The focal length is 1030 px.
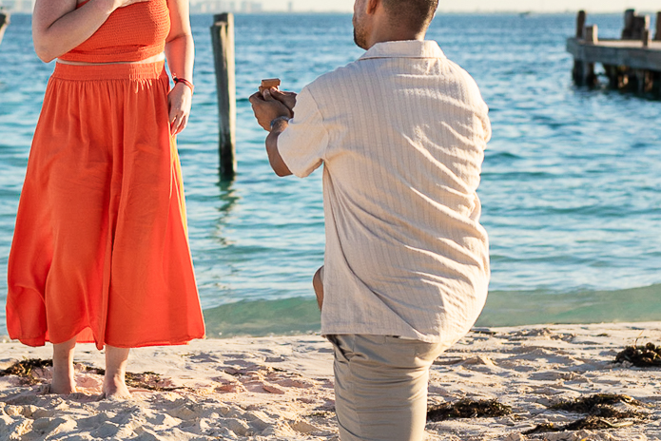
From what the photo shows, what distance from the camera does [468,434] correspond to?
3969mm

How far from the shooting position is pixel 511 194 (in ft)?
39.5

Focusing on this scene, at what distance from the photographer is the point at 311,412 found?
167 inches

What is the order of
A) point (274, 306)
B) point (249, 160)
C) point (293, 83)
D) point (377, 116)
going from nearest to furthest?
point (377, 116), point (274, 306), point (249, 160), point (293, 83)

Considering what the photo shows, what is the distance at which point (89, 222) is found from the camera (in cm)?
400

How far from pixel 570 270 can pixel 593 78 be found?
78.8 feet

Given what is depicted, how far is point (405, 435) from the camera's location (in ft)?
9.88

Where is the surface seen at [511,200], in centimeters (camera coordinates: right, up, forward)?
(200, 23, 1163)

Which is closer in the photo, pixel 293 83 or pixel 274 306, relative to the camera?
pixel 274 306

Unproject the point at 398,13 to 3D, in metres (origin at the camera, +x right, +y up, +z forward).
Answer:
(0.19, 0.57, 2.81)

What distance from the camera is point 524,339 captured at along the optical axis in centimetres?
566

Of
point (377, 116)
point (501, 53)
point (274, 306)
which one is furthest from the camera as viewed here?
point (501, 53)

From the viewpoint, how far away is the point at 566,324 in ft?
20.9

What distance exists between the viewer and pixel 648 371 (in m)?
4.92

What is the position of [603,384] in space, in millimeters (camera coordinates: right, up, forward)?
(1195, -718, 4690)

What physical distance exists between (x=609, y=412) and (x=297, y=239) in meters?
5.56

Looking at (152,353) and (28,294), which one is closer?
(28,294)

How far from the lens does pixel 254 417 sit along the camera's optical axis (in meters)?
4.04

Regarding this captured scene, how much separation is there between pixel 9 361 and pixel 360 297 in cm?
279

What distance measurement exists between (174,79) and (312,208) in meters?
6.79

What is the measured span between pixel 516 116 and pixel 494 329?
658 inches

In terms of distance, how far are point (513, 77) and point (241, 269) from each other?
30817mm

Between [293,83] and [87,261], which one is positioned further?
[293,83]
